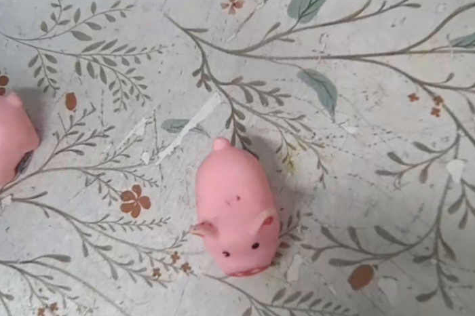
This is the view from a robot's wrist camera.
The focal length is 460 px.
I'm wondering whether the pink pig near (235, 196) is less wide than 3 in. Reply YES or NO.
Answer:
YES.
